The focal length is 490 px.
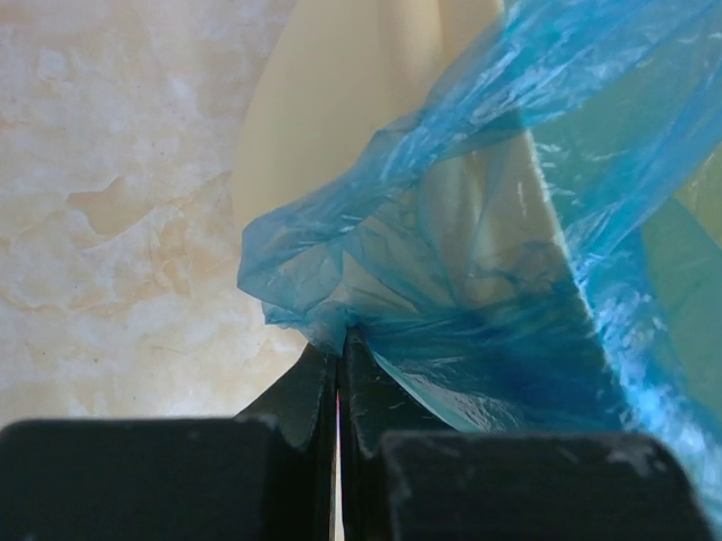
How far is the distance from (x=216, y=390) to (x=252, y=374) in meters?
0.023

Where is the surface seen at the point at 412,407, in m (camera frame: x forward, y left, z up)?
(0.086, -0.009, -0.024)

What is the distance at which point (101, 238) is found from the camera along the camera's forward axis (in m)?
0.256

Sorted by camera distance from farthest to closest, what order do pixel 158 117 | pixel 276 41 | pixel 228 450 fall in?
pixel 276 41, pixel 158 117, pixel 228 450

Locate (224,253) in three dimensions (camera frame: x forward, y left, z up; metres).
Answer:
(0.283, 0.080, 0.010)

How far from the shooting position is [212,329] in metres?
0.279

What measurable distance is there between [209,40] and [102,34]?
5.7 cm

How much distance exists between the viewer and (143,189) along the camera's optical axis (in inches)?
10.44

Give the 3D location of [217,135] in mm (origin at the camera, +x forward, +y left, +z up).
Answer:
(283, 84, 79)

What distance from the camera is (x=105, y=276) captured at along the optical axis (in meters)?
0.256

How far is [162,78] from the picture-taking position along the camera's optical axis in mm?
271

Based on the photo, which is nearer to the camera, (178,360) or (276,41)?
(178,360)

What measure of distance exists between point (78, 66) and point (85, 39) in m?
0.016

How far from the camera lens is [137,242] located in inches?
10.37

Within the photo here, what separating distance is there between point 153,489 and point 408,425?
0.053 metres

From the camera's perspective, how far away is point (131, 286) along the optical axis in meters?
0.261

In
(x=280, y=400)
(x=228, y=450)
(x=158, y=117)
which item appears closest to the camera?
(x=228, y=450)

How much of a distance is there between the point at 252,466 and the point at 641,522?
24 mm

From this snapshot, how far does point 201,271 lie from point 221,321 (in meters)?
0.031

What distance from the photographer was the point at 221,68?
0.937 feet

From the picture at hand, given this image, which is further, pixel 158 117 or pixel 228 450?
pixel 158 117

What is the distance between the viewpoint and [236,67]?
289 millimetres

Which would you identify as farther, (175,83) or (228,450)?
(175,83)
